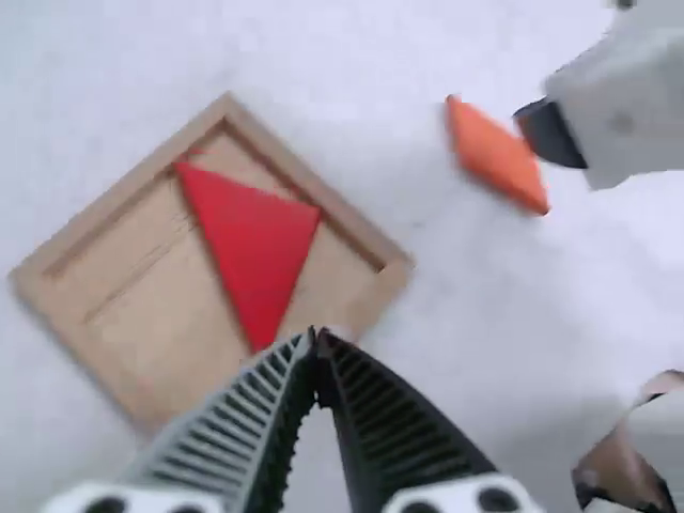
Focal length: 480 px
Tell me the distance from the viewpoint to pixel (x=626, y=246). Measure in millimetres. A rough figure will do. From the viewpoint of this photo, pixel (x=626, y=246) is 215 millimeters away.
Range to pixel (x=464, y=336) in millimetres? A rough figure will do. Pixel (x=464, y=336) is at a depth of 200 millimeters.
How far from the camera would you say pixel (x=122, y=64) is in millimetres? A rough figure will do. From the viewpoint of this photo, pixel (x=122, y=64) is 216 millimeters away.
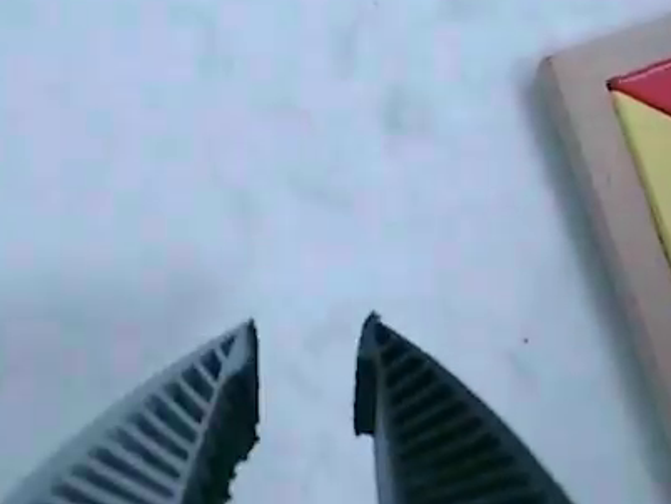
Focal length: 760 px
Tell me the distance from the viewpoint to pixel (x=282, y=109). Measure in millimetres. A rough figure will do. From the viewpoint of this photo, pixel (x=282, y=109) is 162 millimeters away.
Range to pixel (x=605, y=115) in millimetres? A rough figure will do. Pixel (x=605, y=115) is at a depth of 161 millimeters.
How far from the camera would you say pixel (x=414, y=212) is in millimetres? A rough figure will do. From the viewpoint of this photo, pixel (x=414, y=212) is 165 millimeters away.
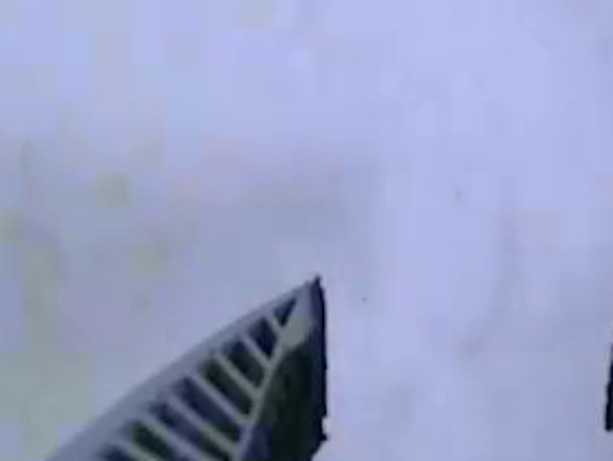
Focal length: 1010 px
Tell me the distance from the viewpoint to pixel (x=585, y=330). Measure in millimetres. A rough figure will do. From the viewpoint of this photo, pixel (x=585, y=330) is 166 millimeters away.
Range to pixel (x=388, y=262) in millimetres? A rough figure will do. Pixel (x=388, y=262) is at a depth of 166 millimeters.
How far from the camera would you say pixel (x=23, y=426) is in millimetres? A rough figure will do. From the viewpoint of this photo, pixel (x=23, y=426) is 166 millimeters away.
